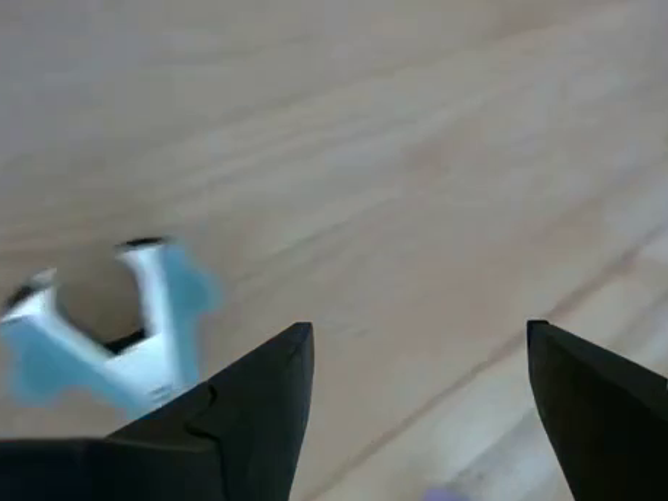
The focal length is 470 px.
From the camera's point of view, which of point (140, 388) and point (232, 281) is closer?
point (140, 388)

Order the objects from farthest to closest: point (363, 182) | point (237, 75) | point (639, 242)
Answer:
point (639, 242) → point (363, 182) → point (237, 75)

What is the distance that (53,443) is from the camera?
1.50 inches

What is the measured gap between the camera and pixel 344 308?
18.4 cm

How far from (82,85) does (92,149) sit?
0.018 meters

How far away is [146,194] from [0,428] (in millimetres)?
76

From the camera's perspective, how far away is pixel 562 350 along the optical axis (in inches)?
3.36

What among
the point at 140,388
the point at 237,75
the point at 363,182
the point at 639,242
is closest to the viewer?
the point at 140,388

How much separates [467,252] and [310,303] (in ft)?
0.263

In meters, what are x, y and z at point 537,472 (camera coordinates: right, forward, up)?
(0.115, 0.254, -0.125)

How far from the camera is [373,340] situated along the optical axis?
0.192 meters

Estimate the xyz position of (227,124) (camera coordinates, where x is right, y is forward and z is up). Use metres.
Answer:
(-0.034, 0.157, 0.041)

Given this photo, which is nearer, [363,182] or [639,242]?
[363,182]

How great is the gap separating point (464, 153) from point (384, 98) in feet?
0.155

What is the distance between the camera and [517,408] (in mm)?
240

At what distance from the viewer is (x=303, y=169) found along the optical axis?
6.72 inches

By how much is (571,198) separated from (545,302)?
0.189 ft

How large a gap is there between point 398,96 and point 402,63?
0.013m

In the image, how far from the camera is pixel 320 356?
0.182m

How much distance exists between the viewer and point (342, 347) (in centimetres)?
18.6

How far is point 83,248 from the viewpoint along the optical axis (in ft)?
0.465

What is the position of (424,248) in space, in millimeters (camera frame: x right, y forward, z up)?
(39, 200, 1)

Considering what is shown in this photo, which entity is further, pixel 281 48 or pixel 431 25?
pixel 431 25
